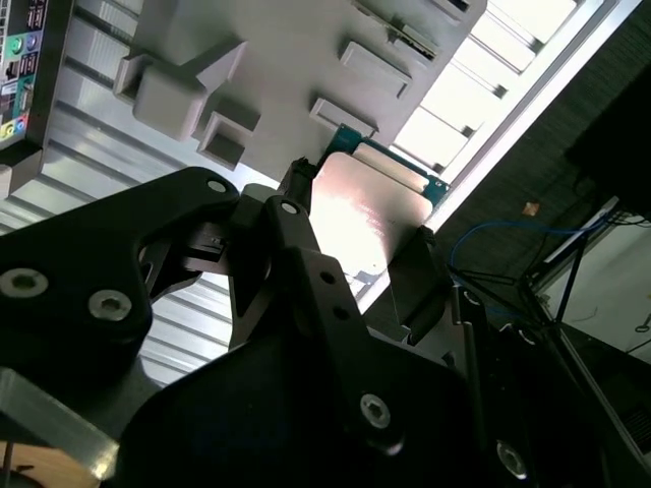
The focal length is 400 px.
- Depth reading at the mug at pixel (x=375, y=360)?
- no mug in view
- What's the camera's distance to the grey fixture plate at pixel (x=285, y=60)?
- about 30.9 cm
